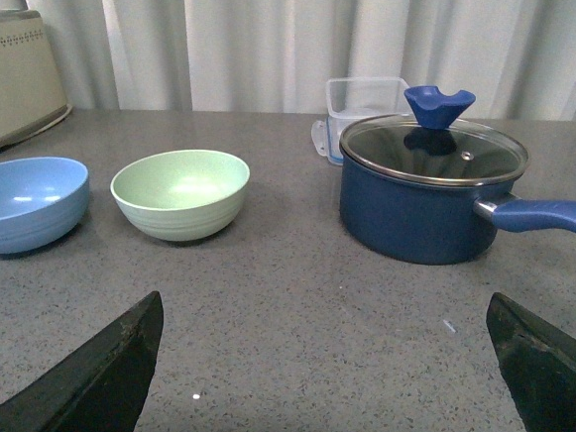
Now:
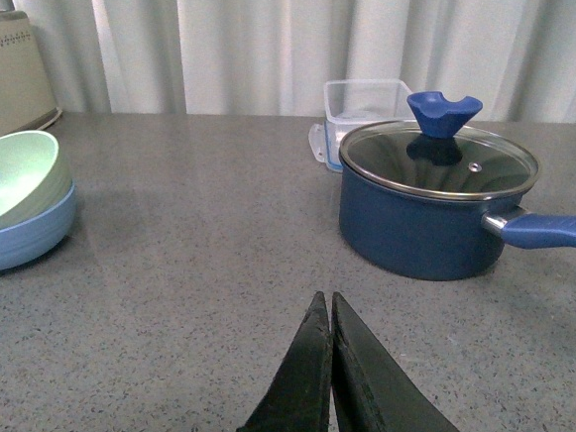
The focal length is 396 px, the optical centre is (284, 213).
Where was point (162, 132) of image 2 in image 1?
[168, 128]
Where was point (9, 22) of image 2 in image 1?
[23, 21]
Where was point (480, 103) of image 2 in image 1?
[473, 96]
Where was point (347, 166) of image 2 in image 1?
[347, 156]
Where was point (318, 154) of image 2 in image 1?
[320, 148]
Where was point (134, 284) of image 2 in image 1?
[145, 266]
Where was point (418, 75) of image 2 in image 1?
[418, 74]
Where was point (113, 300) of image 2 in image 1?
[125, 280]
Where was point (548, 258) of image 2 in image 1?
[539, 245]
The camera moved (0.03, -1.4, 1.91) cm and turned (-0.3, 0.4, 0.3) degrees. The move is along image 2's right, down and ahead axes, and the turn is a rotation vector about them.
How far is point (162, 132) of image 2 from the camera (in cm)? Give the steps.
Same point in image 1: (168, 128)
Lens distortion: small
Without the rotation = (168, 128) rotated by (0.3, -0.4, -0.3) degrees = (164, 126)
Shift in y = 126 - 132 = -6 px, too small to triangulate
Depth ≈ 68.6 cm
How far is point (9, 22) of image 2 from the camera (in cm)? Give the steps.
Same point in image 1: (23, 21)
Lens distortion: small
Without the rotation = (23, 21) rotated by (0.3, -0.4, -0.3) degrees = (17, 19)
Shift in x = 17 - 9 = 8 px, too small to triangulate
Depth ≈ 60.2 cm
